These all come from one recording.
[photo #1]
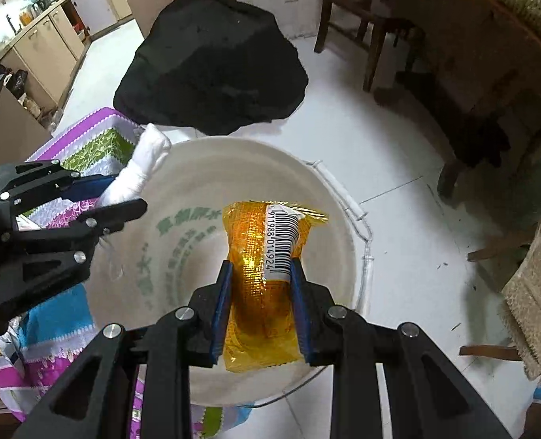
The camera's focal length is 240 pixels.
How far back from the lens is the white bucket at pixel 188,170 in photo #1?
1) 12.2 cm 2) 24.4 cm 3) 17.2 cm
2

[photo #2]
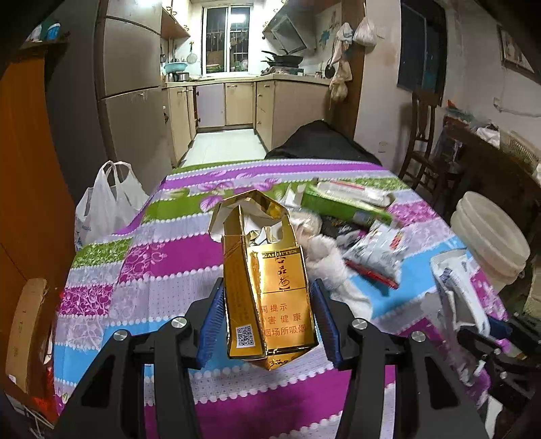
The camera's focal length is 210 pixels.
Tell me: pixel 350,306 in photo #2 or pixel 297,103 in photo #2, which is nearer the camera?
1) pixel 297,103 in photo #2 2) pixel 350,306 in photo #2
2

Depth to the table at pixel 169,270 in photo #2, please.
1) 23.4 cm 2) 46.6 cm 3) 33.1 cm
1

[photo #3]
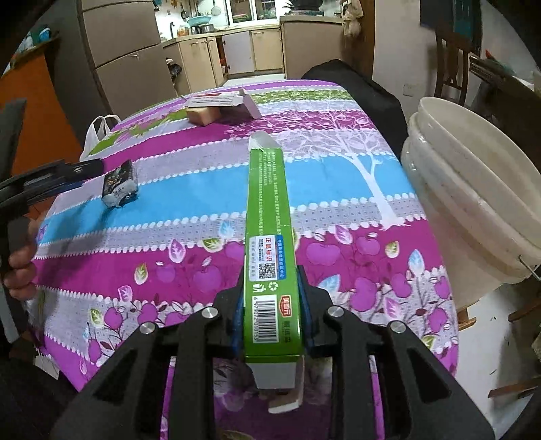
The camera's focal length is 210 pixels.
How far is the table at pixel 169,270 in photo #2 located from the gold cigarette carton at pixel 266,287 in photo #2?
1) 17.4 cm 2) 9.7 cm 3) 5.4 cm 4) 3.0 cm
1

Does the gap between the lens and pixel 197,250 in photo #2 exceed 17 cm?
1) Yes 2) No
1

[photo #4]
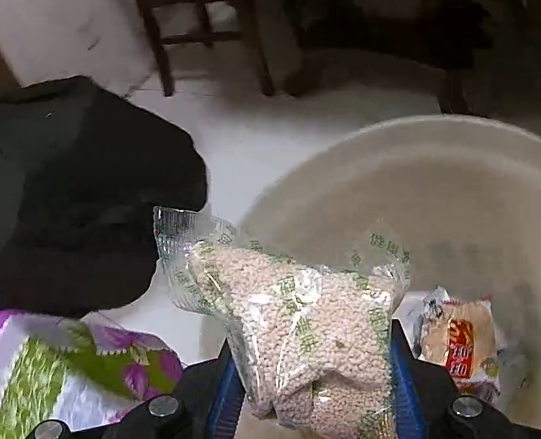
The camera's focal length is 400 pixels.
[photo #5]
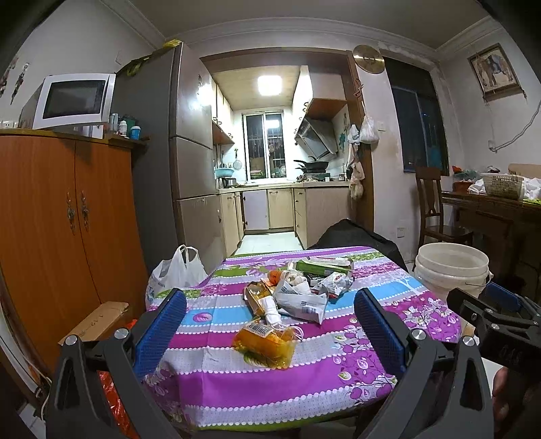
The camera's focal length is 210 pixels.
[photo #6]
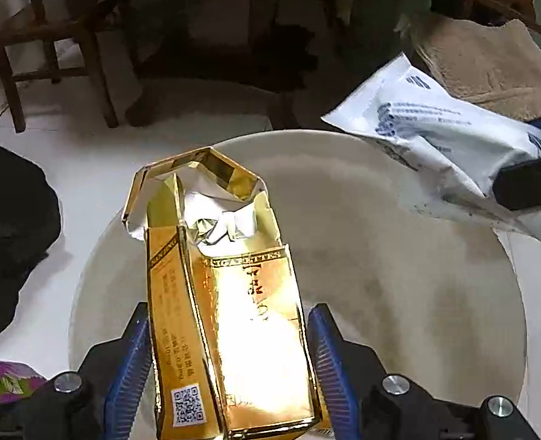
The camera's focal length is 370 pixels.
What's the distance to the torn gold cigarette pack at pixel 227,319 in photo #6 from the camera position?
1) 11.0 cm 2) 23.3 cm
1

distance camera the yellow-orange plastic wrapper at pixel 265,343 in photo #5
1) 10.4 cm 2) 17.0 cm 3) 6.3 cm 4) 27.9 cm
4

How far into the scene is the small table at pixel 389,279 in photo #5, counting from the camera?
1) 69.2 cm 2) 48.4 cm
2

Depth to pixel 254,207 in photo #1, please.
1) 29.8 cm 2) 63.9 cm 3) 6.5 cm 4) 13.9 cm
4

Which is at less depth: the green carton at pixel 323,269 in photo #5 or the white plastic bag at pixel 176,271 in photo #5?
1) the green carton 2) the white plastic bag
1

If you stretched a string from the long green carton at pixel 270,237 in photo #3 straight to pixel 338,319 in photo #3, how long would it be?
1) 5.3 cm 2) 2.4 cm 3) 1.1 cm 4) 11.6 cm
1

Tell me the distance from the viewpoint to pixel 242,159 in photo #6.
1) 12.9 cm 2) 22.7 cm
2

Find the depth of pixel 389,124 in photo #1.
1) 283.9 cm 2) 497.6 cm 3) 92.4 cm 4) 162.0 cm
3

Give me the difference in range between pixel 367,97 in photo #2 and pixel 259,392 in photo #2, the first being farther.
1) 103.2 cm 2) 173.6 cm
1

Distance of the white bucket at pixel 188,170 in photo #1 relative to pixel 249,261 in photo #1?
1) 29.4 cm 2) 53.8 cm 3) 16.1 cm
3

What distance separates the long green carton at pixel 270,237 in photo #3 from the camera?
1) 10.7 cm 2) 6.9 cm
1

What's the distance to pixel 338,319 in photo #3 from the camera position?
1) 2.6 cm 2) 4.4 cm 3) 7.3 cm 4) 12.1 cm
3

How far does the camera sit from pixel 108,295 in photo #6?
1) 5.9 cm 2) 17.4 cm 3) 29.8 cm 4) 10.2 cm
2

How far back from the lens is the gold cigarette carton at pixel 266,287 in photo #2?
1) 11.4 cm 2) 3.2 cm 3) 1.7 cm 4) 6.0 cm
1

